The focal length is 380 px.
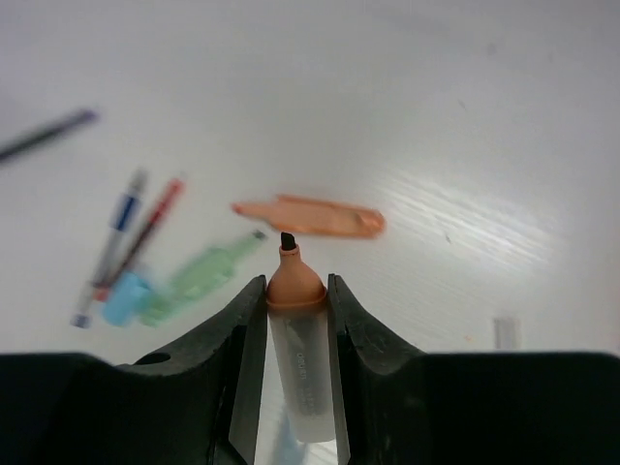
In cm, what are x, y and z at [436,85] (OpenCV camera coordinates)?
(9.4, -11.3, 28.6)

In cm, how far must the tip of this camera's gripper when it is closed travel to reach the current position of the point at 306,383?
4.1

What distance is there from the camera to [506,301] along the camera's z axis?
0.275m

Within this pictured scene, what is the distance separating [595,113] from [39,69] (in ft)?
1.429

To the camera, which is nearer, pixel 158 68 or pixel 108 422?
pixel 108 422

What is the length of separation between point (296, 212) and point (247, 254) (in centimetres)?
5.0

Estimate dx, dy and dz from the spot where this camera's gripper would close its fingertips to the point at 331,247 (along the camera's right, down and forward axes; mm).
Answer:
(20, -10, 137)

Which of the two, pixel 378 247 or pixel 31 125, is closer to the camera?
pixel 378 247

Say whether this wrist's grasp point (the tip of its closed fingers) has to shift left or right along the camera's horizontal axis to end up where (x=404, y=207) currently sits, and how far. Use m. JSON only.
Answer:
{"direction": "right", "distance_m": 0.074}

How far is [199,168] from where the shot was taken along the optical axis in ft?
0.974

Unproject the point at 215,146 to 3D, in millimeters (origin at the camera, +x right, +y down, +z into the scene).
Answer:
(-75, -69, 297)

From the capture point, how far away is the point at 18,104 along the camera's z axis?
31.1 centimetres

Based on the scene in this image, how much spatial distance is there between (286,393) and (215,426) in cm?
10.1

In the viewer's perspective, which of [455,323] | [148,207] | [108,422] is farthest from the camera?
[148,207]

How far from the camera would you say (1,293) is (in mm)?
303

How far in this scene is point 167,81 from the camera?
0.302 meters

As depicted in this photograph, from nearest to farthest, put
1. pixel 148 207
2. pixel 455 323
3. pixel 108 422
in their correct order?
pixel 108 422
pixel 455 323
pixel 148 207

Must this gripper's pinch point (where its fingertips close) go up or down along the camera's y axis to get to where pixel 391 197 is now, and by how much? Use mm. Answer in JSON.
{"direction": "up", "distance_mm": 48}

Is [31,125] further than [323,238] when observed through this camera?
Yes

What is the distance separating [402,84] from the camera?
0.288 metres

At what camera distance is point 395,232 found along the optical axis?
283 mm

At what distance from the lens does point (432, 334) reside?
0.277 metres

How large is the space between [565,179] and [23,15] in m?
0.448

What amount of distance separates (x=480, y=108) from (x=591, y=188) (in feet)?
0.323

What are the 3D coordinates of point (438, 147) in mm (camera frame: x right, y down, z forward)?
(94, -65, 284)

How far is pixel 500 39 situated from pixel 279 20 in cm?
16.9

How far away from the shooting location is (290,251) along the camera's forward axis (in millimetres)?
140
